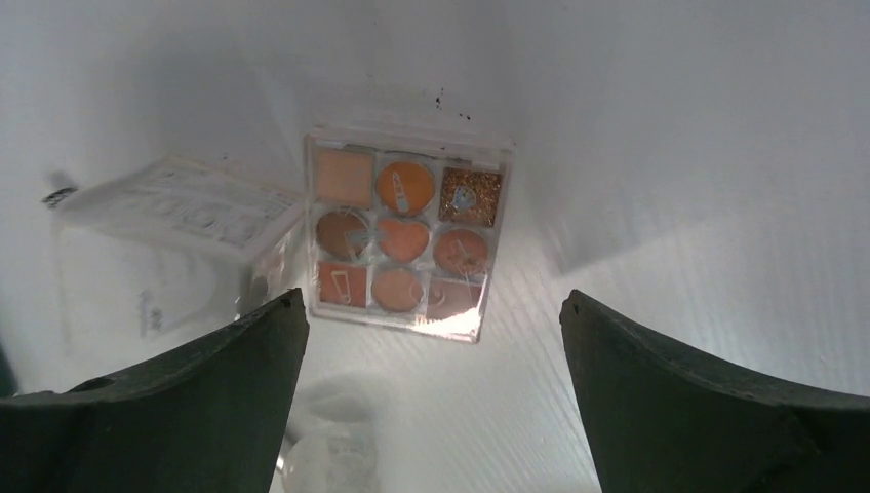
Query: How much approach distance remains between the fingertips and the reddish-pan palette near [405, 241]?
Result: Roughly 16 millimeters ahead of the tips.
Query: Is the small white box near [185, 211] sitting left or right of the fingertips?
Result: For the small white box near [185, 211], it's left.
